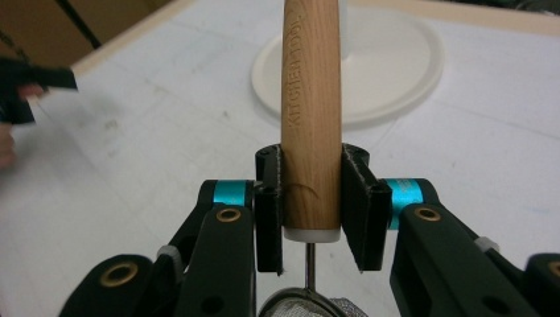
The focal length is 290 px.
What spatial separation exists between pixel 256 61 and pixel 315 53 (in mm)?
258

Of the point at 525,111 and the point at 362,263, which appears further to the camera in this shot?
the point at 525,111

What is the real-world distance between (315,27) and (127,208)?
245 millimetres

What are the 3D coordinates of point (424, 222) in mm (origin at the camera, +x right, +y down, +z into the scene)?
(34, 15, 66)

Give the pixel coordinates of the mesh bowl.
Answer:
(300, 305)

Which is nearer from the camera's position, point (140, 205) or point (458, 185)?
point (458, 185)

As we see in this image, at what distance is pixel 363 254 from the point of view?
0.260 feet

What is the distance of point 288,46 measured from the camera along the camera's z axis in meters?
0.108

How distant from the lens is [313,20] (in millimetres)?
105

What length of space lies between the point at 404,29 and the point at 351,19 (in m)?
0.066

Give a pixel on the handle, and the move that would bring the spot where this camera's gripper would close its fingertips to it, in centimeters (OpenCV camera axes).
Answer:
(312, 119), offset (0.2, -2.2, -1.4)

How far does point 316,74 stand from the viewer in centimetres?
10.1

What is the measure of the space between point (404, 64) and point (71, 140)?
39.9cm

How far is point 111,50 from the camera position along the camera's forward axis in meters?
0.496

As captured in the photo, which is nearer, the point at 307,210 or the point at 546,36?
the point at 307,210

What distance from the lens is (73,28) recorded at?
5.065 feet

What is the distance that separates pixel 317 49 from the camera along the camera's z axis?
10.3cm

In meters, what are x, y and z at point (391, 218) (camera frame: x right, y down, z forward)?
(0.031, 0.016, 0.078)

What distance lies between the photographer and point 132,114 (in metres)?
0.361
